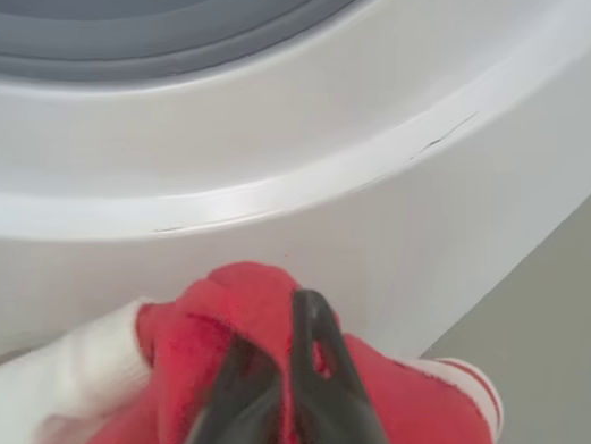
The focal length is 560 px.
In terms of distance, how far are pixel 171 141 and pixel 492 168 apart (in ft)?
0.510

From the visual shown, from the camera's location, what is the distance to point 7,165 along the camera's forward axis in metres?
0.254

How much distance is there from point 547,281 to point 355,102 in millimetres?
538

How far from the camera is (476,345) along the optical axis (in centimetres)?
59.0

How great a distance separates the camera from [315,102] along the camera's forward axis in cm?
24.9

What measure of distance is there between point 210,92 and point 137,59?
3.4cm

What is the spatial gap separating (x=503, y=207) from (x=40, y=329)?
0.283 m

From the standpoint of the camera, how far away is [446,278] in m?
0.358

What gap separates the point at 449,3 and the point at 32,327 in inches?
11.58

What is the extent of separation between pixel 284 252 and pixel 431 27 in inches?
5.55

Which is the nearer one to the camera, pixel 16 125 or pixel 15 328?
pixel 16 125

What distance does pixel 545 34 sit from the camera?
0.741 feet

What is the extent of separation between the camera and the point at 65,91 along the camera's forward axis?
0.228 meters

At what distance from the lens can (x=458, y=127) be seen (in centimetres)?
25.0

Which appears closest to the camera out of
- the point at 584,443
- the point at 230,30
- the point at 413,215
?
the point at 230,30

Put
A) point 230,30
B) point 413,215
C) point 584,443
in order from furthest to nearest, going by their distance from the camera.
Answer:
1. point 584,443
2. point 413,215
3. point 230,30

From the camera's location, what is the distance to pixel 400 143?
26.0cm

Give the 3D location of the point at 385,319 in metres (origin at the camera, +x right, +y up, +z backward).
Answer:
(0.063, -0.069, -0.393)

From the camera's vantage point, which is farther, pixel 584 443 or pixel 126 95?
pixel 584 443

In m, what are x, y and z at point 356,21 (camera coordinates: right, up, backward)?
(0.024, 0.079, -0.219)

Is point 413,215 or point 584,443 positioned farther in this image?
point 584,443

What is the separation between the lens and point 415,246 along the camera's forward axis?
323mm

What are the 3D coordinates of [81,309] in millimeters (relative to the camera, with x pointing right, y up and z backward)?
(-128, -53, -329)
